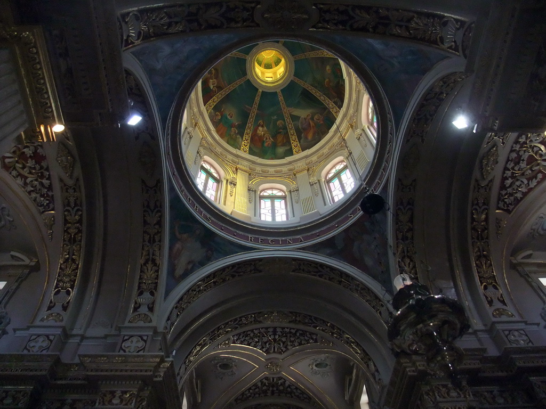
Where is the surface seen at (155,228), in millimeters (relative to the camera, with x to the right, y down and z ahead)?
(-2714, 563, 9797)

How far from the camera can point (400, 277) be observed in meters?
6.57

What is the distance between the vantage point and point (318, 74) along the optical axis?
15.8 metres

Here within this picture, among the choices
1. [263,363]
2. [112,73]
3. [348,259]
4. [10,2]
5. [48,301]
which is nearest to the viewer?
[10,2]

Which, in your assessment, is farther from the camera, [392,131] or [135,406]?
[392,131]

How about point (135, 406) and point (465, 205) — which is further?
point (465, 205)

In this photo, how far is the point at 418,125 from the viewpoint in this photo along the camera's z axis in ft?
30.2

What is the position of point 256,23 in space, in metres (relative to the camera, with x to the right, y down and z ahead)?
(-0.24, -2.69, 6.26)

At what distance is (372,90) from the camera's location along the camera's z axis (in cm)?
968

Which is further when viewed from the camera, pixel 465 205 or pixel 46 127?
pixel 465 205

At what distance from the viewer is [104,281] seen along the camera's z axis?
9.30 meters

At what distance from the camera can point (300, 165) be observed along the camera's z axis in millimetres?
15148

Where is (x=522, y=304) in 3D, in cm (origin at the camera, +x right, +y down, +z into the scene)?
(532, 213, 901)

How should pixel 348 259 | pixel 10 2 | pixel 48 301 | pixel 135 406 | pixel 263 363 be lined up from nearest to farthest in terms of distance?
pixel 10 2, pixel 135 406, pixel 48 301, pixel 348 259, pixel 263 363

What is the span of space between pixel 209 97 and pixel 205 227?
637 cm

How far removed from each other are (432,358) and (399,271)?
4.21 meters

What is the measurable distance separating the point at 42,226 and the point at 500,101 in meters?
9.00

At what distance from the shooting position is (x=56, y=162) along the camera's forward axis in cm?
866

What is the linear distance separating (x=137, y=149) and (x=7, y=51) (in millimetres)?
4922

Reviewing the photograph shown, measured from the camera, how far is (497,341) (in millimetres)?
8188

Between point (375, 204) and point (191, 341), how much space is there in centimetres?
556

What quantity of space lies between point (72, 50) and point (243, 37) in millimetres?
4649

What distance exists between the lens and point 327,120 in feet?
50.9
